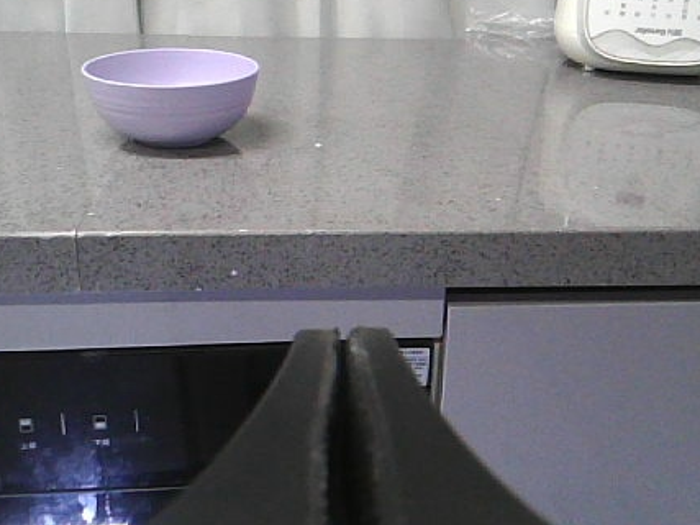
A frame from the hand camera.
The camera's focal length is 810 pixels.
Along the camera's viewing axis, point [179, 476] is 57.8 cm out.
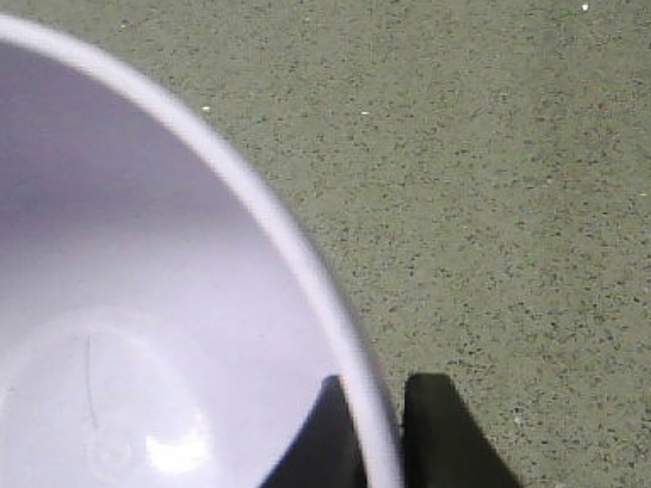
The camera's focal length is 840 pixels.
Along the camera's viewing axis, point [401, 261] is 51.9 cm out.
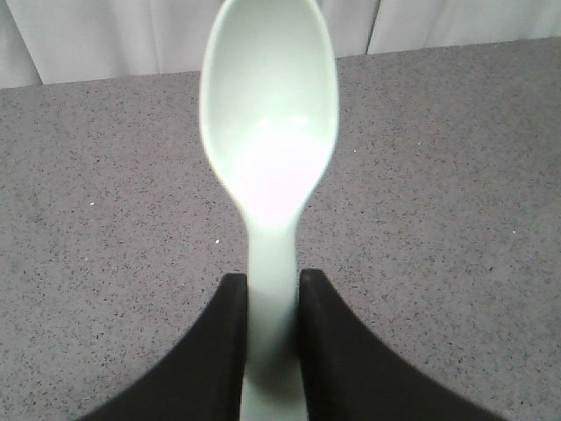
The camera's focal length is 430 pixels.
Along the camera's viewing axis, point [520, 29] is 74.0 cm out.
